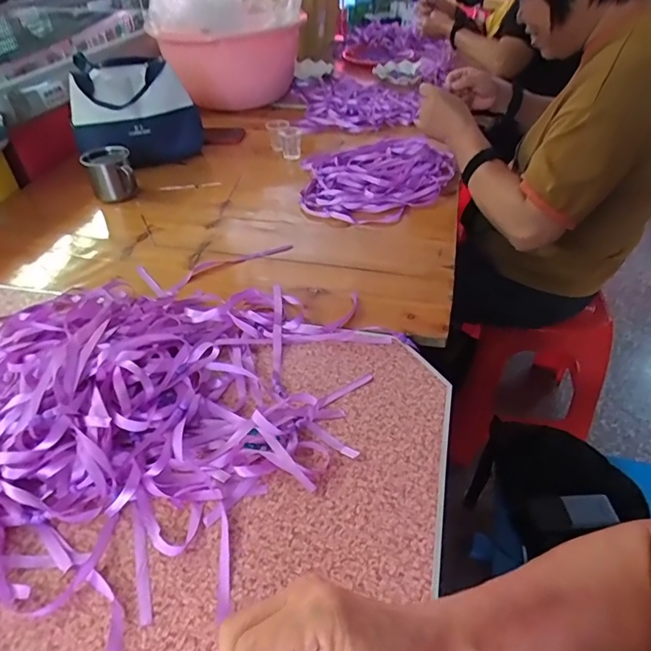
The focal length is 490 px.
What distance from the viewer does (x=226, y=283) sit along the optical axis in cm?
70.5

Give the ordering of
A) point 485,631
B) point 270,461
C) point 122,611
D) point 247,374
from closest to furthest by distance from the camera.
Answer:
point 485,631
point 122,611
point 270,461
point 247,374

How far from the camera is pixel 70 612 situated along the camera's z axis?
1.246ft

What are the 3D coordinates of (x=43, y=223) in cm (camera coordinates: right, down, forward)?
(-49.5, -18.0, 85.6)

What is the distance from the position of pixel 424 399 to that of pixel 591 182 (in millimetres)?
403

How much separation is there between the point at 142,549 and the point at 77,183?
81.6cm

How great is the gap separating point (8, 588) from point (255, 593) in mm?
197

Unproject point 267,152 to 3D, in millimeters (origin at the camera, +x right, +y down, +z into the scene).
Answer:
(-126, -376, 1061)

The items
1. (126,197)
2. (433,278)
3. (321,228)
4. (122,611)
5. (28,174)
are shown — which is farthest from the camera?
(28,174)

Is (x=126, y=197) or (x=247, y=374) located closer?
(x=247, y=374)

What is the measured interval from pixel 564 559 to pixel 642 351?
4.453 ft

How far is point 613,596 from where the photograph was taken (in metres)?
0.33

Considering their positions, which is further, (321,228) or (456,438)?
(456,438)

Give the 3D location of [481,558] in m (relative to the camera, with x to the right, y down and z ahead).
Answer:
(0.345, 0.515, 1.077)

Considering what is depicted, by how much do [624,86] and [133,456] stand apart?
66.8 cm

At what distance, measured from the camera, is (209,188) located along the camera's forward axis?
37.58 inches

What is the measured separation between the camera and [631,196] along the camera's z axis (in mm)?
725

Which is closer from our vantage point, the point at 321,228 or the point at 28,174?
the point at 321,228

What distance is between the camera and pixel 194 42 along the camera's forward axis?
117.3 cm

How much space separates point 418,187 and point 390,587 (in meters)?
0.68

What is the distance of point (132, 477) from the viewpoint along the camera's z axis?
1.482 feet

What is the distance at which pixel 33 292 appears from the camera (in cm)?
69.1

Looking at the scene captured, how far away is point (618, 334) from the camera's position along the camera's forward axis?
150.9 centimetres
